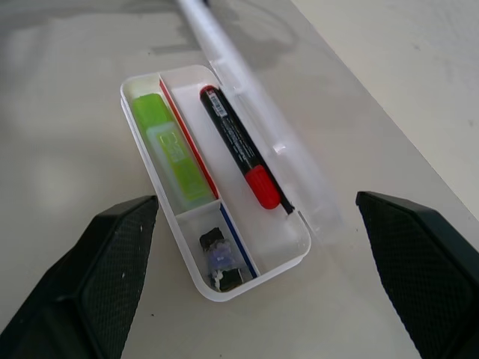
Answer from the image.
Prompt: Looking at the picture, what's the actual width of the marker at x=240, y=145?
Response: 2.0 cm

Prompt: Estimate the camera's range to the lime-green highlighter at x=159, y=127.
[A] 2.3 cm
[B] 10.9 cm
[C] 5.0 cm
[D] 24.0 cm
Response: D

Prompt: How about the lime-green highlighter at x=159, y=127, does it exceed 5.3 cm across?
[A] Yes
[B] No
Response: B

